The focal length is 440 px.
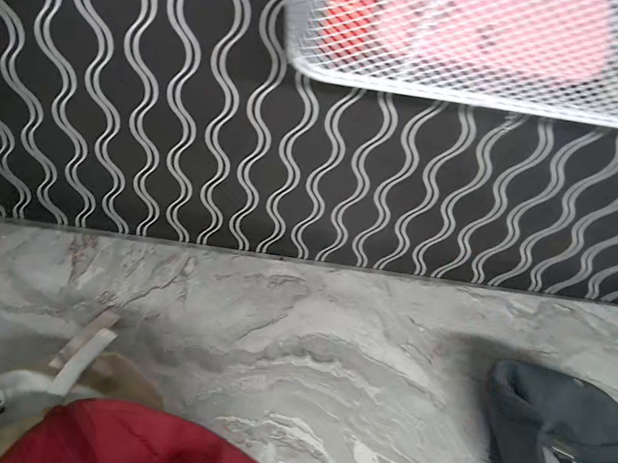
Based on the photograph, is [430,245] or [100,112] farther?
[430,245]

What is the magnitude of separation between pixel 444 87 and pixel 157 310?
1.182 ft

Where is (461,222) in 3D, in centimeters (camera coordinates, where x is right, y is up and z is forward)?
(17.1, 0.7, 55.6)

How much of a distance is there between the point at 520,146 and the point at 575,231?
15.2cm

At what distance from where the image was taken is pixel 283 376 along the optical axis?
473mm

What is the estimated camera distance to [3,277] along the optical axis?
45.8 centimetres

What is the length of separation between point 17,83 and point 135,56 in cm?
12.9

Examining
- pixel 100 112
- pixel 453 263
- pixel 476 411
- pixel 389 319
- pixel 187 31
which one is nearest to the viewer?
pixel 187 31

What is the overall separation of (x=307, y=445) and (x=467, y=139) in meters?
0.328

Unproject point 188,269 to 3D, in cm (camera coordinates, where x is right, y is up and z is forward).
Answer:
(-15.2, -4.4, 52.8)

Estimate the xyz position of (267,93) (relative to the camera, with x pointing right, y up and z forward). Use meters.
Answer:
(-0.045, 0.126, 0.444)

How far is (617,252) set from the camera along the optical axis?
60.6 centimetres

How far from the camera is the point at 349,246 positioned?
1.897ft

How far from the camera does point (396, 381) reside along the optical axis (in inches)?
19.94

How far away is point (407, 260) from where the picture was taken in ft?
1.965

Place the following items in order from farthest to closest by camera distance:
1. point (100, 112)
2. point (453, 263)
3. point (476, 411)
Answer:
point (453, 263) > point (476, 411) > point (100, 112)

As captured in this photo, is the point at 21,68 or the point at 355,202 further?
the point at 355,202

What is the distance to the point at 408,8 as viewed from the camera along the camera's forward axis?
0.265 meters

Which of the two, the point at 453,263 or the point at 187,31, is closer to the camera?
the point at 187,31

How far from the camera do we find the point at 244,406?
44.1 cm

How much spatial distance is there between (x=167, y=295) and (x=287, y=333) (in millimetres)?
147

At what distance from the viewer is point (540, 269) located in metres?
0.621

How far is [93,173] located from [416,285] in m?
0.423
